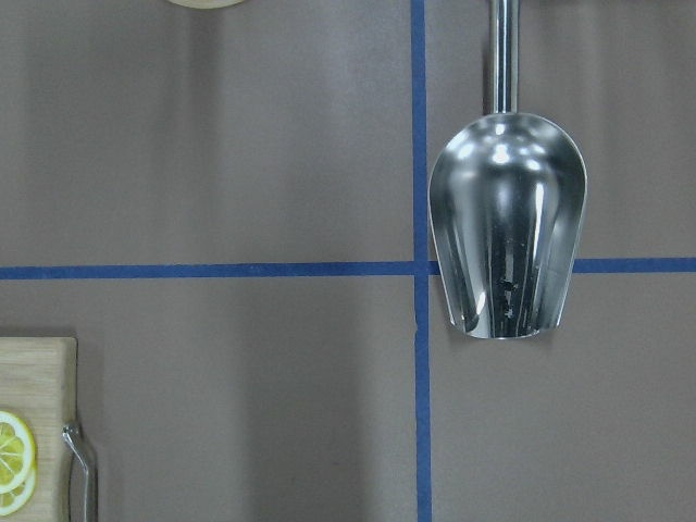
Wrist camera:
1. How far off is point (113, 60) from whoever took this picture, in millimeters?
391
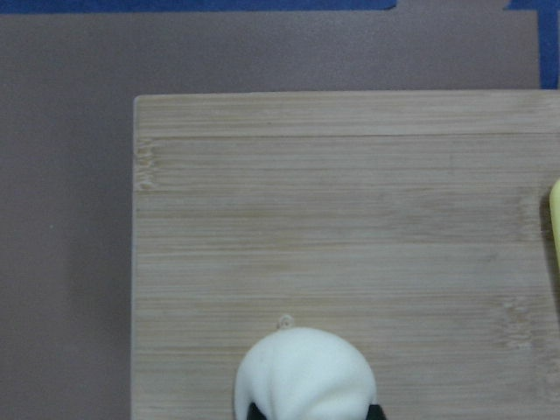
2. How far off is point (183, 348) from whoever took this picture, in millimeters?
168
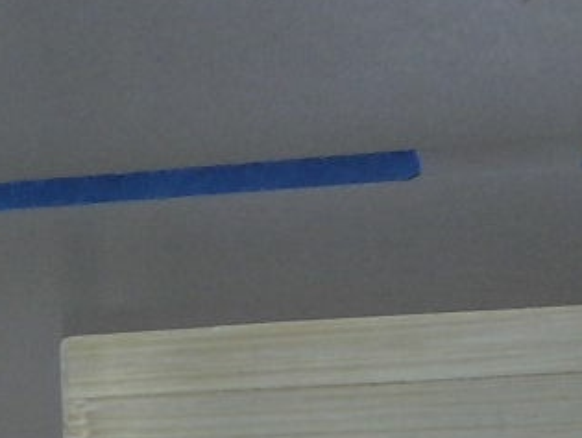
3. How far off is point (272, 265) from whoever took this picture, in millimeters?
273
